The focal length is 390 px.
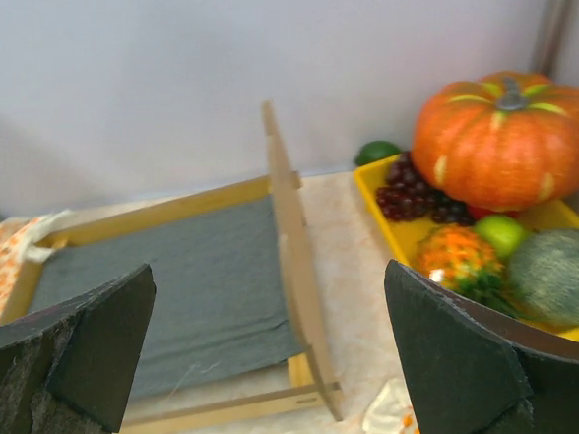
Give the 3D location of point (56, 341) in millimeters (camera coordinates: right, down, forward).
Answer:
(-50, 27, 81)

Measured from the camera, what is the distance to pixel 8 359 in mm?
66

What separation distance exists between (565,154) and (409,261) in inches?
9.62

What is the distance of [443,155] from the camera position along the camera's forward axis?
0.503 m

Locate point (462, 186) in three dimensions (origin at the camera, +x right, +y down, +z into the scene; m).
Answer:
(0.223, -0.039, 0.502)

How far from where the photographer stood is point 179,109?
0.700 meters

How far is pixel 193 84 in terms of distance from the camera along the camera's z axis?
661mm

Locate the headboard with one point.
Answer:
[294, 255]

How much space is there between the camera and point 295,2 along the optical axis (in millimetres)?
556

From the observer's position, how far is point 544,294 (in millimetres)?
439

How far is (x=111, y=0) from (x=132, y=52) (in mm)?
80

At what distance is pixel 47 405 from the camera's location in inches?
3.08

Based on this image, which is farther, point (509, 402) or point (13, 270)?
point (13, 270)

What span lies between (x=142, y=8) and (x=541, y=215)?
2.152 ft

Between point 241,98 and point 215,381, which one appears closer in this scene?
point 215,381

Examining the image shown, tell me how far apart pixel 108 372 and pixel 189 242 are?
0.564 metres

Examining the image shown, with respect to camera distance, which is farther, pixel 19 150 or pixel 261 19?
pixel 19 150

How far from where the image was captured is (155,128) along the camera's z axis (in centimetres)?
73.4
